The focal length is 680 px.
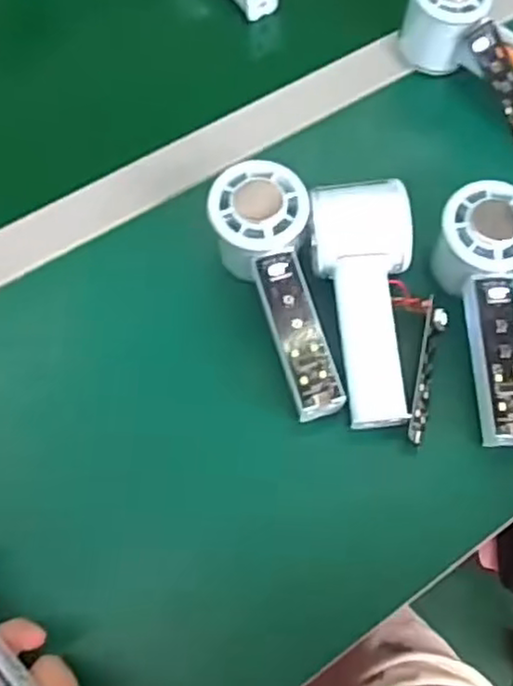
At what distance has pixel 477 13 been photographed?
455 mm

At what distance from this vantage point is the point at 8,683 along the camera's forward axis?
0.310 meters

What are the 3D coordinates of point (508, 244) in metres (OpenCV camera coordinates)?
(0.150, -0.058, 0.380)

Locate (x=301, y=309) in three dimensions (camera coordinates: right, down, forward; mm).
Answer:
(30, -20, 392)

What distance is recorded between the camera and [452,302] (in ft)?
1.368

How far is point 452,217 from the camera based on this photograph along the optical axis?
38.8 centimetres

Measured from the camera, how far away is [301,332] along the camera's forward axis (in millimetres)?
386

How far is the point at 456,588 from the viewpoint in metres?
1.030

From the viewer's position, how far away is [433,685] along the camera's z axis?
0.490 metres

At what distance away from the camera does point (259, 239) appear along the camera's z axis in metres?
0.395

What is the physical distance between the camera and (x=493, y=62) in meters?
0.457

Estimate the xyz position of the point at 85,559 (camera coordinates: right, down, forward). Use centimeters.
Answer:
(-9.3, 12.3, 39.9)
